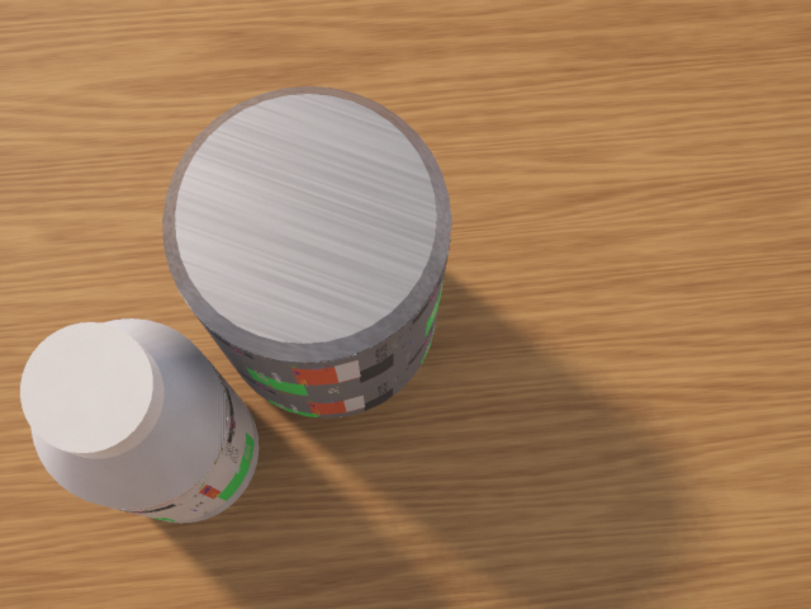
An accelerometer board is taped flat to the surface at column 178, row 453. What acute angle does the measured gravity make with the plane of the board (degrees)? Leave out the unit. 25
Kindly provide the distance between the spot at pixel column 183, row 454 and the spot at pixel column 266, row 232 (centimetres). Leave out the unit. 6
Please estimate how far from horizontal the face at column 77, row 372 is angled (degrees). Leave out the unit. 0
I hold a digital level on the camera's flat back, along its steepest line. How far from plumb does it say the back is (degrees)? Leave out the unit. 76
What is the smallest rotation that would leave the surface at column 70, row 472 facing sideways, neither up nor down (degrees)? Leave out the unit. 25
